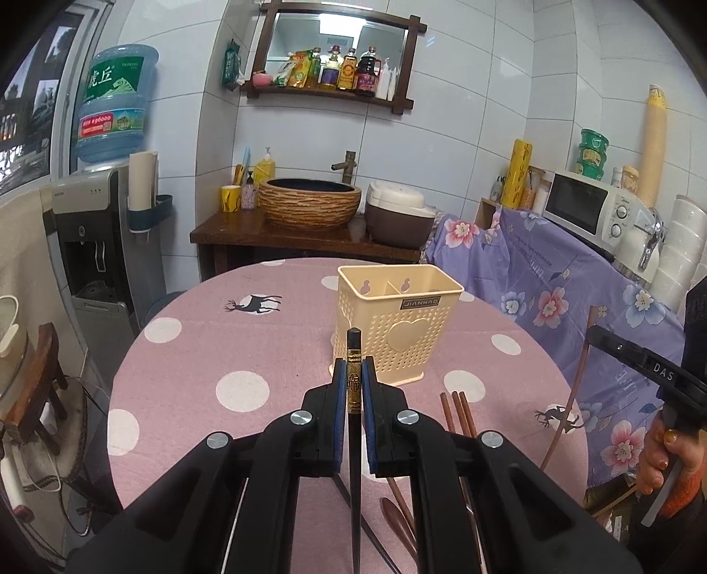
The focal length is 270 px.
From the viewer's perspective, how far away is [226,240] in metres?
0.793

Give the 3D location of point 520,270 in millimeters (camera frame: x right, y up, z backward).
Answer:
(695, 107, -978)

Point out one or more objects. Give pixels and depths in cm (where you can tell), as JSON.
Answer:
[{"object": "microwave", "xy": [588, 208]}, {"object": "wooden spoon", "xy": [396, 517], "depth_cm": 19.4}, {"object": "pink polka-dot table", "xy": [199, 353], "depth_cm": 34.6}, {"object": "basin", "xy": [309, 203], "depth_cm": 80.9}, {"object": "water dispenser", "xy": [95, 230]}, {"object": "black chopstick", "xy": [354, 353], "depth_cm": 12.2}]

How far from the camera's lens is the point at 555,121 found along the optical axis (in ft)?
2.788

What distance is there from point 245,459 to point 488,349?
0.499 m

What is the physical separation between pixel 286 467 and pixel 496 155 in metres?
1.578

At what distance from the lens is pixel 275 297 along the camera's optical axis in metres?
0.513

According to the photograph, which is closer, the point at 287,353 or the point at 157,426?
the point at 157,426

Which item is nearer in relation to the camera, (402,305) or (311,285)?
(402,305)

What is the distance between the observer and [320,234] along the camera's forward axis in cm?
88.1

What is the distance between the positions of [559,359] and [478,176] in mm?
1002

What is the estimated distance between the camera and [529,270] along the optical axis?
932mm

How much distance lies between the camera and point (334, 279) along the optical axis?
0.613 metres

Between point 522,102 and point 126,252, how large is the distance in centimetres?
192.3

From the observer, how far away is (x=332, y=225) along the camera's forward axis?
0.899 m

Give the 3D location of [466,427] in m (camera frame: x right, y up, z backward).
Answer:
(0.146, -0.170, -0.302)

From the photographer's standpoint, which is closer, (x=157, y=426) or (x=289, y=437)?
(x=289, y=437)

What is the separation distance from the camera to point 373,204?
0.825 m
